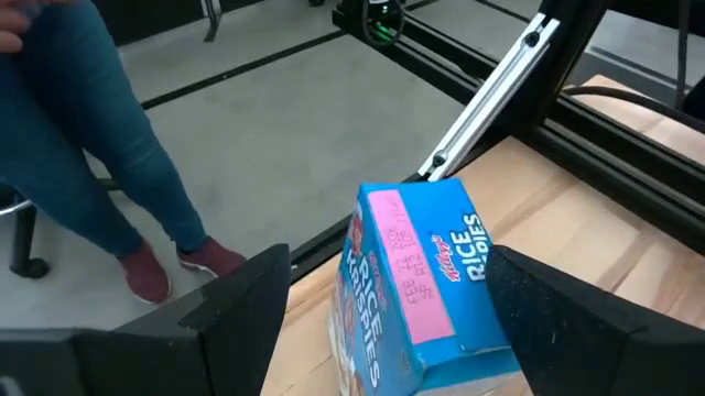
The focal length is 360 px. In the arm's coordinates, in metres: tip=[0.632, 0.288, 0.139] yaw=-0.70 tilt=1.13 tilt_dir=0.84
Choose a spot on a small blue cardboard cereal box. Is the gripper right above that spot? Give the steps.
Small blue cardboard cereal box: pixel (420, 341)
Where the gripper would land: (390, 258)
Offset right in the picture ≈ 0.006 m
Offset up in the picture ≈ -0.025 m
Picture right, in the arm's axes = (cos(yaw), sin(yaw)) = (cos(-0.70), sin(-0.70)) = (0.765, -0.644)
Picture up, in the arm's axes = (-sin(yaw), cos(yaw)) = (0.644, 0.765)
Move = offset right × picture right + offset up × picture up = 0.006 × (0.765, -0.644) + (-0.025) × (0.644, 0.765) = (-0.012, -0.023) m
New position = tip + move = (0.632, 0.288) + (-0.012, -0.023) = (0.620, 0.265) m
Distance to move = √((-0.012)² + (-0.023)²) = 0.026 m
Lined up (within 0.02 m)? 0.026 ≥ 0.02, so no
